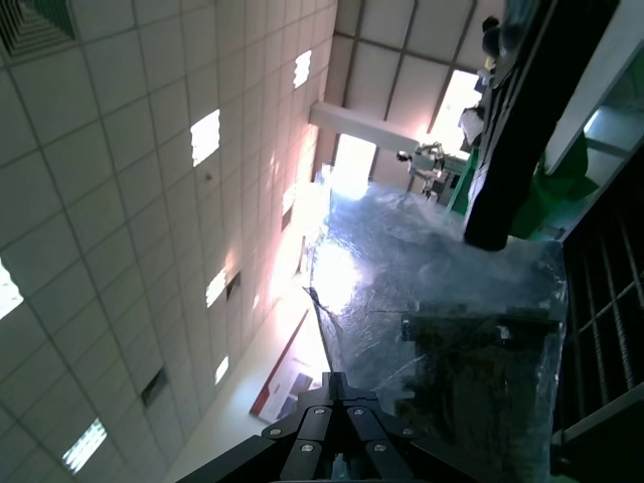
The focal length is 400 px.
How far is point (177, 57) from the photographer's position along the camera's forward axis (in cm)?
382.7

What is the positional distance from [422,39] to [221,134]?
12.266ft

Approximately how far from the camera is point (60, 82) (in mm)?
2831

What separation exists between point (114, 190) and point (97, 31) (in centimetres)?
133.6

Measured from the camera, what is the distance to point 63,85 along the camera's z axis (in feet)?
9.395

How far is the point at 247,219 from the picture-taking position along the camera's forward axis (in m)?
6.520

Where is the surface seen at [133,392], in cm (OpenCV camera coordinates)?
(-242.3, 199.4, 510.0)

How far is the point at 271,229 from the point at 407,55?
3902mm

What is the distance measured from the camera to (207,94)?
445.2 cm

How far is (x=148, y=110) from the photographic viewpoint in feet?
12.189

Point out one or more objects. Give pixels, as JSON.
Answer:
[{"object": "graphics card", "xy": [483, 357]}]

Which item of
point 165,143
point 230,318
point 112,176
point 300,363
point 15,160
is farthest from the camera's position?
point 300,363

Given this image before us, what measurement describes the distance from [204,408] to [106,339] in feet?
12.666

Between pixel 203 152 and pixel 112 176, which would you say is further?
pixel 203 152

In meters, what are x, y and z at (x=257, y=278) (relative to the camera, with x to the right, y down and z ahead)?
(-1.215, 0.749, 7.723)

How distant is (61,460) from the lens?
4.259 metres

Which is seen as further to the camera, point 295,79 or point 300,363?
point 300,363

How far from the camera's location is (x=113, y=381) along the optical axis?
4.636m
